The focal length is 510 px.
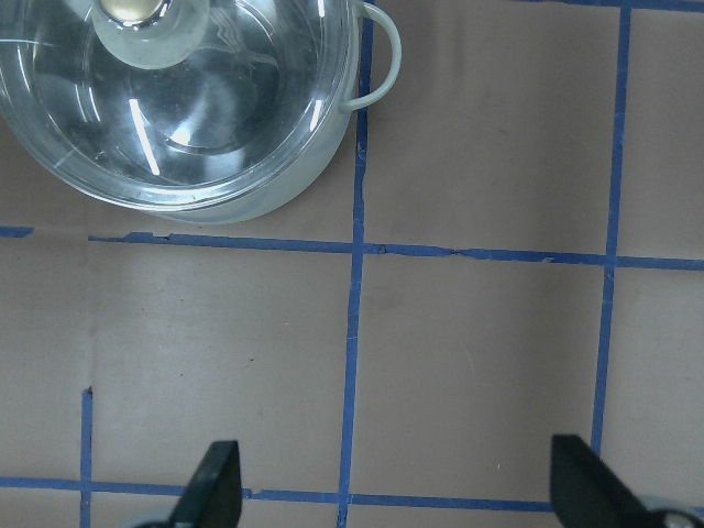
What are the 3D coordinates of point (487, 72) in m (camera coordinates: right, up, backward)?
(0.122, 0.175, -0.466)

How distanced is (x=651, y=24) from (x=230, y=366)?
0.50 meters

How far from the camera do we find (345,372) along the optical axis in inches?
18.80

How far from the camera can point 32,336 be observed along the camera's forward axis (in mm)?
474

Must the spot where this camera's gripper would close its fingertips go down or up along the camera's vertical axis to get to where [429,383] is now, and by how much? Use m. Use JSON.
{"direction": "down", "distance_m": 0.054}

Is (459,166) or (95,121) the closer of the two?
(95,121)

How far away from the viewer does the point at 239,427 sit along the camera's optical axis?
1.572 ft

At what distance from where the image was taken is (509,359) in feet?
1.57

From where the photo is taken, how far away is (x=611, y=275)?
1.560 ft

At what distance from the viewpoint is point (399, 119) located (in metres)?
0.47

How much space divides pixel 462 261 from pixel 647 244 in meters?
0.17

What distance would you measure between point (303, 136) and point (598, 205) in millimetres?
289

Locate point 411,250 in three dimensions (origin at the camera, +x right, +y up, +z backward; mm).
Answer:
(53, 13, -472)

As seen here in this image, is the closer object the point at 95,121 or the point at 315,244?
the point at 95,121

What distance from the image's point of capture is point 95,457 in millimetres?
480

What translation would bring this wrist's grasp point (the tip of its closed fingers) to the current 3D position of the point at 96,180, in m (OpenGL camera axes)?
(-0.185, 0.113, -0.183)

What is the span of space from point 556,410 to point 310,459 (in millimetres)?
235

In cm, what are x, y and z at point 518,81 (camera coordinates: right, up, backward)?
(15.0, 16.6, -46.7)

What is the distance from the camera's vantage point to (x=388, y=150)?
0.47 m

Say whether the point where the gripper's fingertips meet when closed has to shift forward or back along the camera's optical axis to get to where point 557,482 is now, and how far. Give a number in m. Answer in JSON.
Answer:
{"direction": "back", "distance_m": 0.020}

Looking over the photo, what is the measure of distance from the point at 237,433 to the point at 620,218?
1.344 feet

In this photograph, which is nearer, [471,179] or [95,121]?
[95,121]

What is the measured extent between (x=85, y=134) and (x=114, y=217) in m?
0.12

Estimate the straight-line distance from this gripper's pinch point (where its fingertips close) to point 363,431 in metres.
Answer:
0.34

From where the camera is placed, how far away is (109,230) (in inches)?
18.50
